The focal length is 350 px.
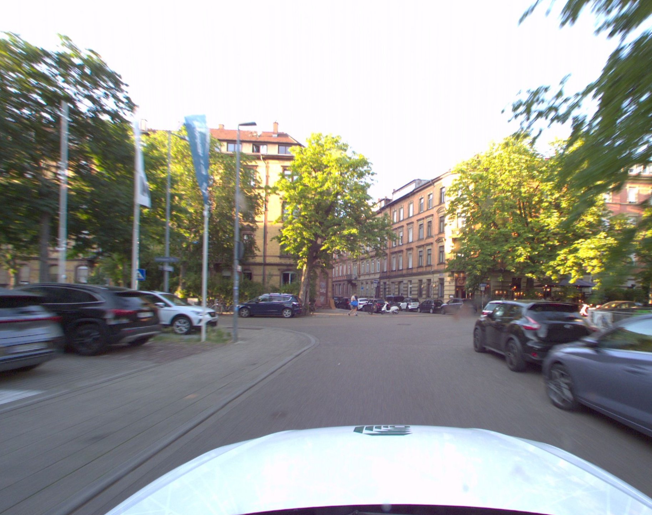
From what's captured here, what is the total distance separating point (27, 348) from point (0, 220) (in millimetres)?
8218

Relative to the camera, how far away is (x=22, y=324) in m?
6.27

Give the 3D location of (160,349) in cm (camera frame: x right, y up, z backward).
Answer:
(-417, -240, -946)

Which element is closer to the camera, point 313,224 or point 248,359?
point 248,359

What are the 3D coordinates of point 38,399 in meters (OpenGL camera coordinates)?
(-3.95, -2.00, -5.31)

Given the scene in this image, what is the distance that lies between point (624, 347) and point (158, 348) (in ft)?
33.0

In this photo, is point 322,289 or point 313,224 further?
point 322,289

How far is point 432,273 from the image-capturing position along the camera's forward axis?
39629mm

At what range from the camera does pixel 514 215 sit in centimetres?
2553

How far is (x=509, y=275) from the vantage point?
34.4 metres

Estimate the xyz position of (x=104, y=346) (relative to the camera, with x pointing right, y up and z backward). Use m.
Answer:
(-4.89, -2.02, -8.46)

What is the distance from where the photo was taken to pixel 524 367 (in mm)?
6413

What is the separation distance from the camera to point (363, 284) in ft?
200

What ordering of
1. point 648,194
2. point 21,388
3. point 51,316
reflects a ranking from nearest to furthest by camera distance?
point 648,194 < point 21,388 < point 51,316

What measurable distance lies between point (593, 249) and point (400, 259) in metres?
27.6

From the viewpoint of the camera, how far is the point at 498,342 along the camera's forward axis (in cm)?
763

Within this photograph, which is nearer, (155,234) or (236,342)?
(236,342)

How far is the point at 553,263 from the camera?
23.3 metres

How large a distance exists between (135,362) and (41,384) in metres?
1.85

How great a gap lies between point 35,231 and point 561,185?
604 inches

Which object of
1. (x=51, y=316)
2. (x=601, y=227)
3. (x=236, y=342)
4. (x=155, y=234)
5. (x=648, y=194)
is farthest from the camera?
(x=601, y=227)

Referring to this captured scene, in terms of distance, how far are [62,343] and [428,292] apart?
3834 centimetres

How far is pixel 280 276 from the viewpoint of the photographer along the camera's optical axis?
3664 cm
